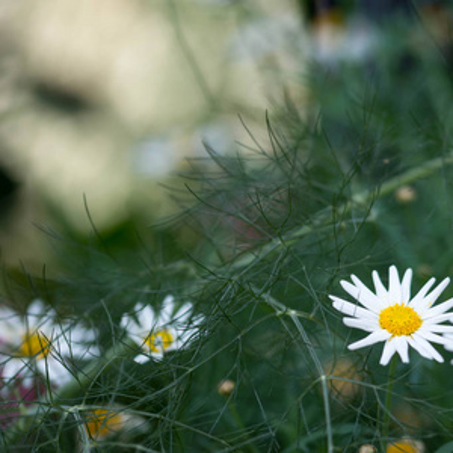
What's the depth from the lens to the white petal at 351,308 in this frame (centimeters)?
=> 35.1 cm
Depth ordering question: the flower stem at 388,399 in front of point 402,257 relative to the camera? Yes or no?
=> Yes
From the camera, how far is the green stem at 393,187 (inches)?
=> 17.9 in
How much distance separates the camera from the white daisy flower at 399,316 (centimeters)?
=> 35.1 cm
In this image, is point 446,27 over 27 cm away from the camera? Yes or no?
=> Yes
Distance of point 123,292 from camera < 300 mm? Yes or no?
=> No
